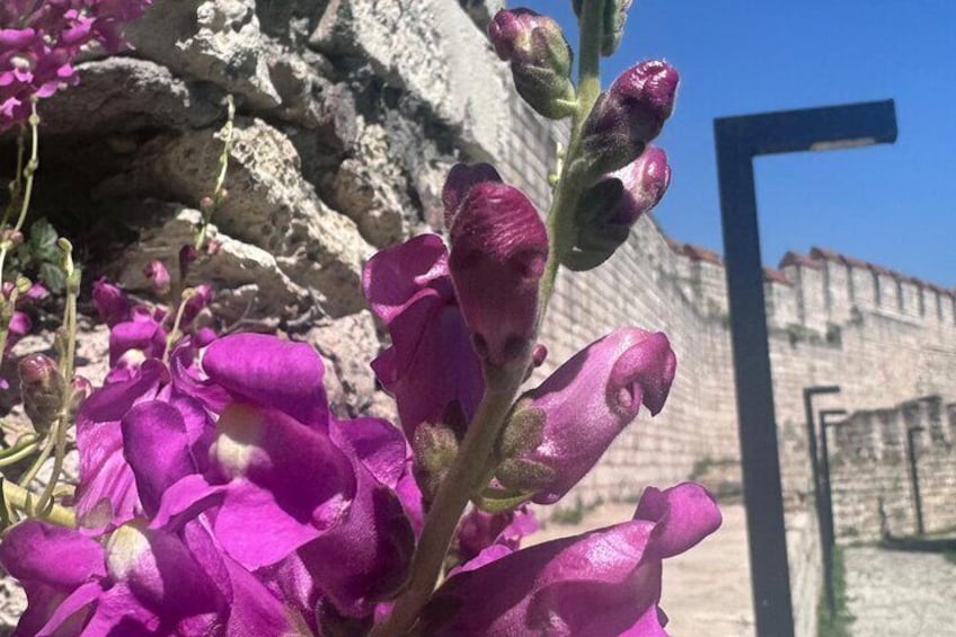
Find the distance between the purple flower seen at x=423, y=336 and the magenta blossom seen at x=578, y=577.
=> 4.2 cm
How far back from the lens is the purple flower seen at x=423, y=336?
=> 22.3 cm
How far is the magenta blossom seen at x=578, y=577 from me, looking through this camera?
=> 20.9 cm
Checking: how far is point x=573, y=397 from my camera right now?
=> 21.4 cm
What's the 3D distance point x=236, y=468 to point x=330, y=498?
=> 1.3 cm
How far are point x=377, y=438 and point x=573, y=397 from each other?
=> 2.9 cm
